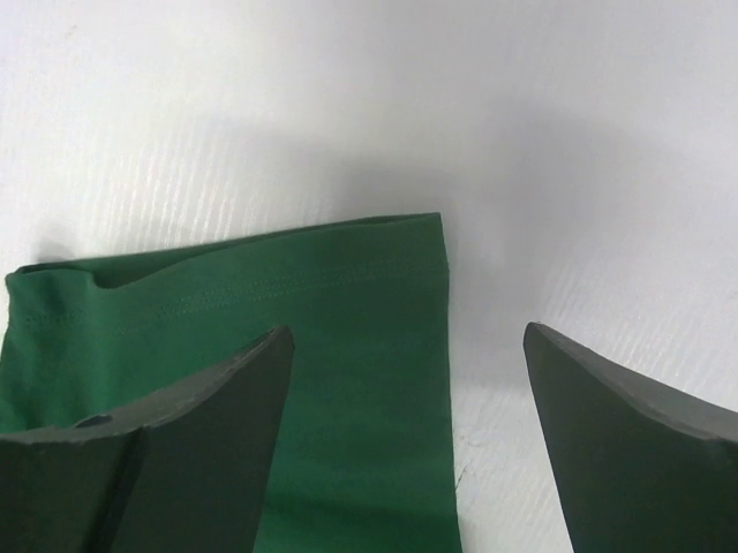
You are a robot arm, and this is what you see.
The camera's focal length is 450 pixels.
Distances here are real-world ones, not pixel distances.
Between the point at 497,322 and the point at 235,114, how far is it? Reply in plain English.
Answer: It comes to 136 millimetres.
depth of the point at 84,357
Reply in plain English.
Answer: Approximately 191 millimetres.
Which is farther out, the point at 552,453 or the point at 510,214? Reply in plain English.
Answer: The point at 510,214 is the more distant one.
Give me the depth of the point at 382,176. Reply in plain English.
Answer: Its depth is about 174 millimetres.
How far does the point at 382,176 sit from the point at 29,402? Reply in plain English.
Answer: I get 180 millimetres.
How far does the point at 29,402 lie from the point of view of this shot? Reply in plain English.
Answer: I'd say 193 millimetres.
